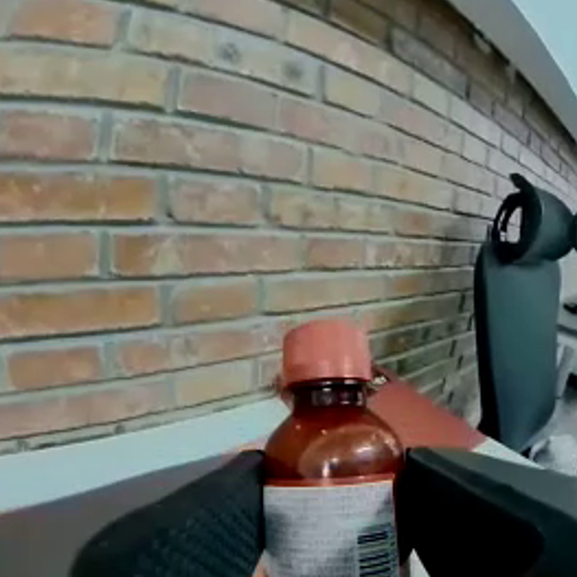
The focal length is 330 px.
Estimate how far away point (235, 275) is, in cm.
39.2
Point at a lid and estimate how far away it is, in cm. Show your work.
Pixel: (319, 349)
Endpoints: (283, 354), (367, 347)
Size in the image = sqrt((367 - 283)^2 + (354 - 347)^2) = 84 px
Physical size ≈ 2.5 cm
Depth = focal length * physical size / size in the image = 330 * 2.5 / 84 = 9.8 cm
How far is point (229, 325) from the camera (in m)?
0.402
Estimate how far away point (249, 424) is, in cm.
41.1
